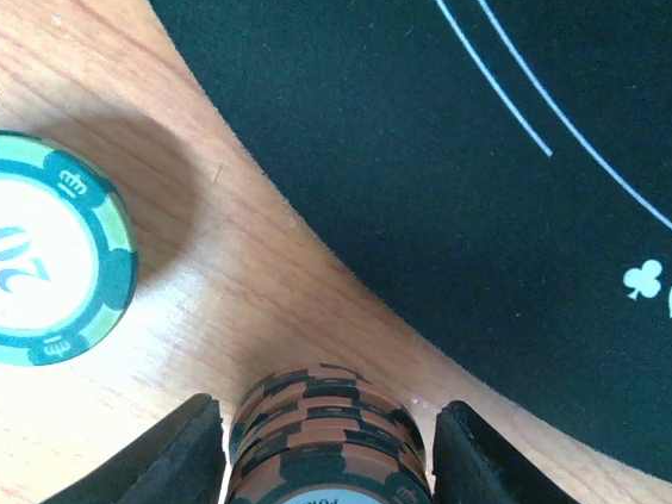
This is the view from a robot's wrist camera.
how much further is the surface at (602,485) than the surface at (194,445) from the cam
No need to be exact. about 41 millimetres
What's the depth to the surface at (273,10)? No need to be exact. about 89 millimetres
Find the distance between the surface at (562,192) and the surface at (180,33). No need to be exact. about 83 millimetres
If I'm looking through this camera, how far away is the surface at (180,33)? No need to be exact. about 88 millimetres
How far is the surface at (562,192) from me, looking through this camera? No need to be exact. about 99 millimetres
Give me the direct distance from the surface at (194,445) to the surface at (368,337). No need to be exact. about 44 millimetres
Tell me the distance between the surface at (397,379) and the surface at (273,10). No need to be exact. about 83 millimetres
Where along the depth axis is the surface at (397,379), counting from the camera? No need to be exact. about 109 millimetres
